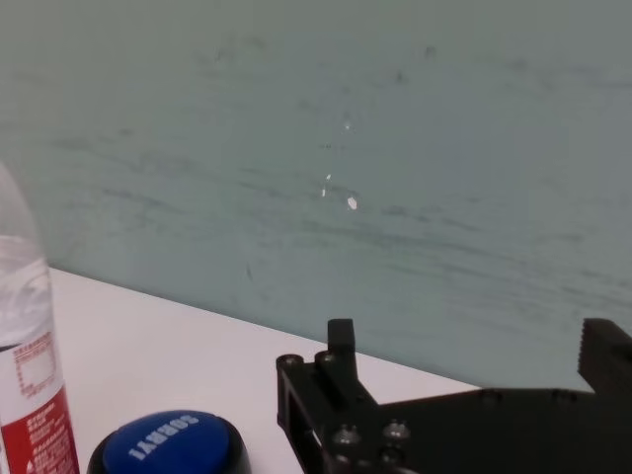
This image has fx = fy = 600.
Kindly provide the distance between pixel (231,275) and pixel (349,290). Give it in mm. 127 millimetres
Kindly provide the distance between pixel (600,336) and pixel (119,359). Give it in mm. 414 millimetres
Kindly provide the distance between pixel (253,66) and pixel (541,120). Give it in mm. 227 millimetres
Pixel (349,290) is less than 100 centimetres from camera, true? Yes
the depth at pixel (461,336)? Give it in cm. 44.8 centimetres
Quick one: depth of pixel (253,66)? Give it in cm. 47.7 centimetres
